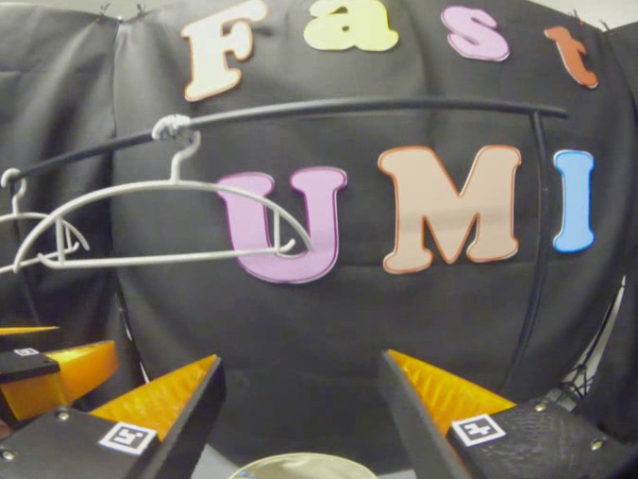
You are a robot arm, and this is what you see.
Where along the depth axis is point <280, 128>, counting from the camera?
0.653 m
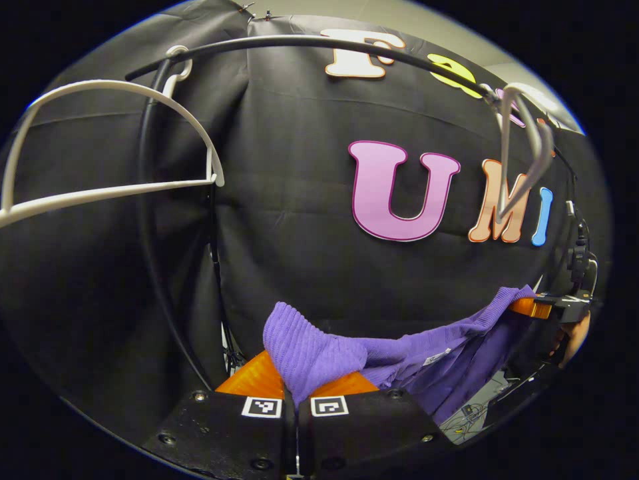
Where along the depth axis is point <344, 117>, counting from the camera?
0.455 m
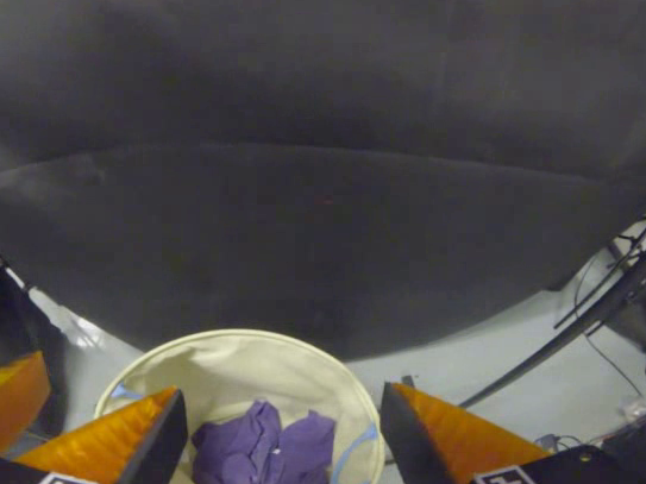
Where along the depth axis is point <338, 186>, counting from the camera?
0.503 m
